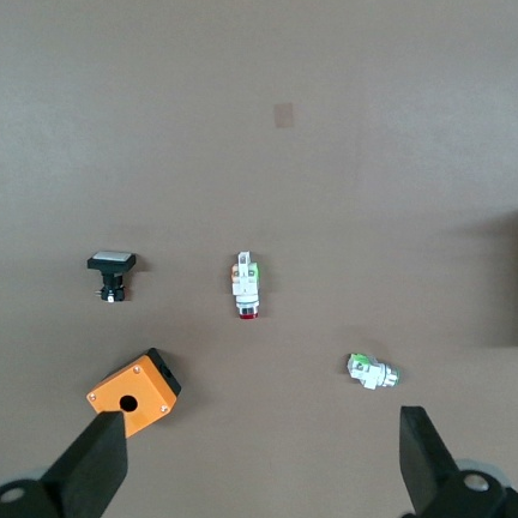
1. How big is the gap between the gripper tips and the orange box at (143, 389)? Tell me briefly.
Close to 0.437m.
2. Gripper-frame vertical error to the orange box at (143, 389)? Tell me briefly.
It's 0.144m down.
